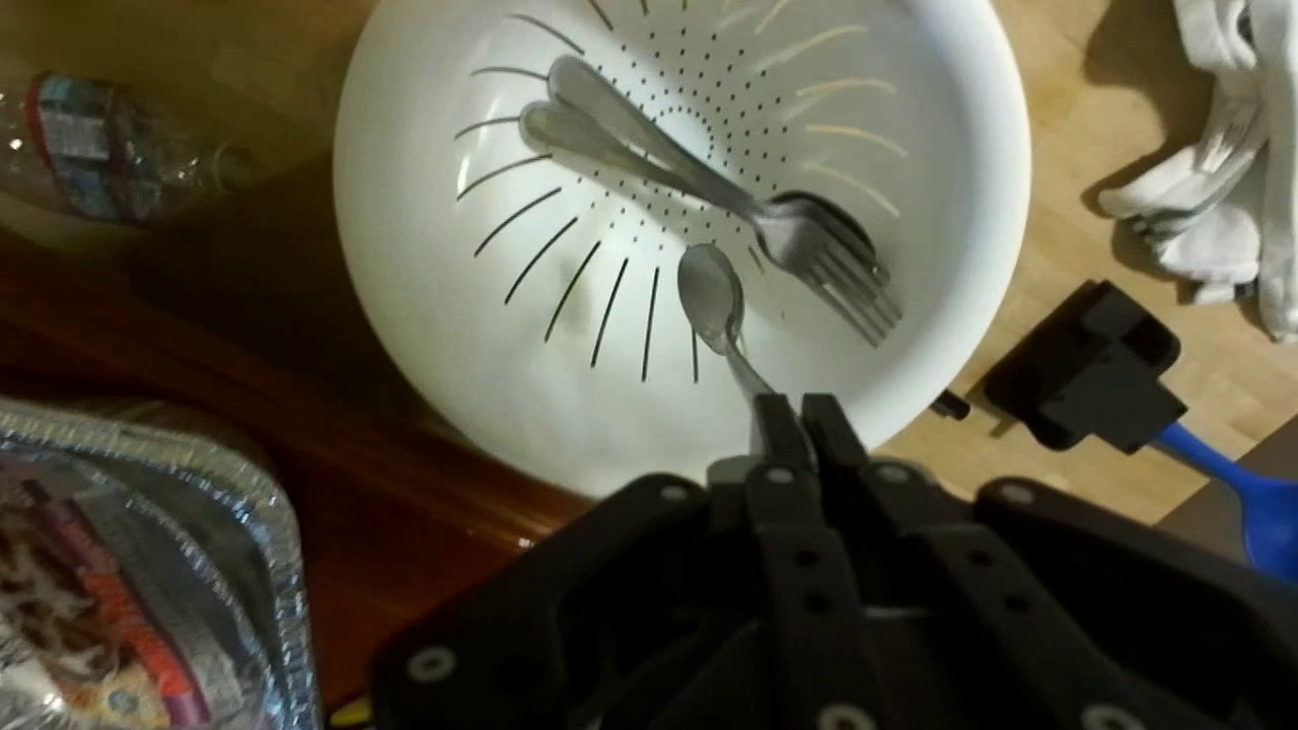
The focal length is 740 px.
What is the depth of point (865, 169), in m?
0.365
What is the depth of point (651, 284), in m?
0.434
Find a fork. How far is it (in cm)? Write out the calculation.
Pixel: (813, 239)
Edges: (548, 85), (892, 300)
Apparent size = sqrt((892 - 548)**2 + (300 - 85)**2) = 406 px
Physical size ~ 20.0 cm
Depth = focal length * physical size / apparent size = 740 * 20.0 / 406 = 36.5 cm
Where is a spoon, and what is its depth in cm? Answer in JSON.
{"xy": [1269, 495], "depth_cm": 48.0}
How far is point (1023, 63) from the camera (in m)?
0.393
